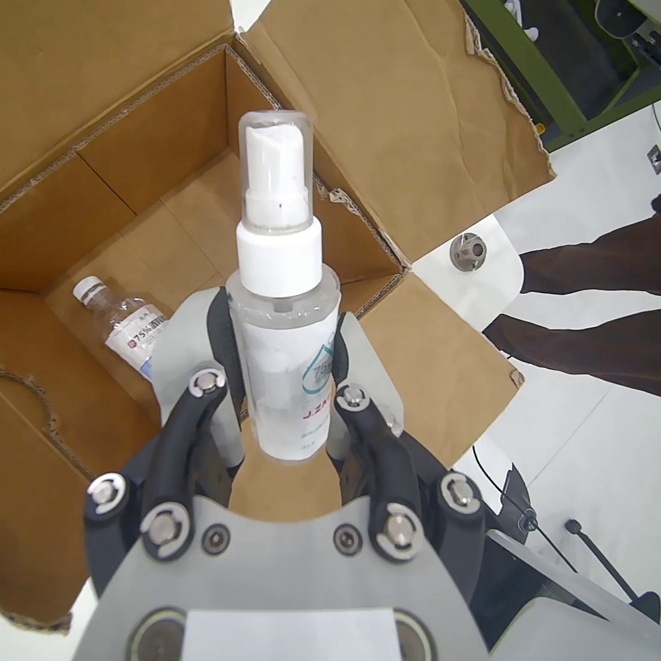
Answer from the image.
Operator: For a narrow frame that holds only half the photo, left or right, which half should go in so the part of the brown cardboard box near <61, 118> is excluded?
Robot: Right.
Operator: Laying a cloth over one half of the frame, left or right, which half leaves the part of the brown cardboard box near <61, 118> uncovered?
Robot: Right.
